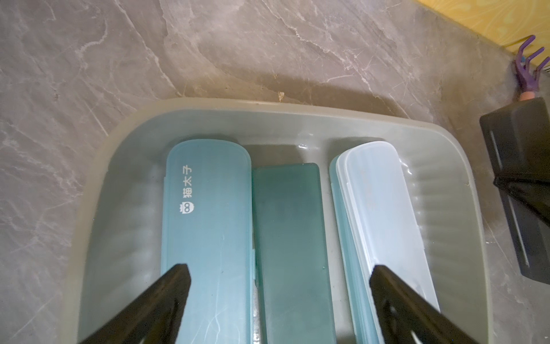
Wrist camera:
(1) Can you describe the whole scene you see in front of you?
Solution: A pale grey bin with rounded corners sits on a grey-brown marbled surface and holds three long cases side by side: a light blue one with white writing, a dark green one, and one with a whitish top and teal base. To the right of the bin are a dark boxy object and a small purple rake-like tool, and something yellow shows in the top right corner. Your two dark gripper fingers reach in from the bottom.
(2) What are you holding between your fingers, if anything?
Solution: Nothing
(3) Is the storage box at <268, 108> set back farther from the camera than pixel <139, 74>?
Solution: No
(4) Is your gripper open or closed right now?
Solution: Open
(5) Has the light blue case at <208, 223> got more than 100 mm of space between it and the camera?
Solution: Yes
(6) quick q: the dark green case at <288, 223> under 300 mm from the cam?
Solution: Yes
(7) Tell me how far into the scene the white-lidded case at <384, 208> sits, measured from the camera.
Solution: Roughly 209 mm
